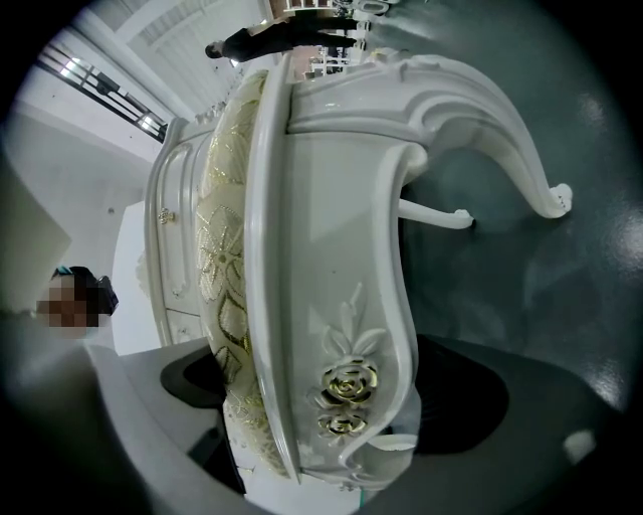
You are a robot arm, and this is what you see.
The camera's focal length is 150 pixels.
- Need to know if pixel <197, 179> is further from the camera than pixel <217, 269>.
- Yep
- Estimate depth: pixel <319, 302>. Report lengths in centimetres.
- 7.7 centimetres
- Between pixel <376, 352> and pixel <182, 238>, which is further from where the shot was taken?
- Pixel <182, 238>
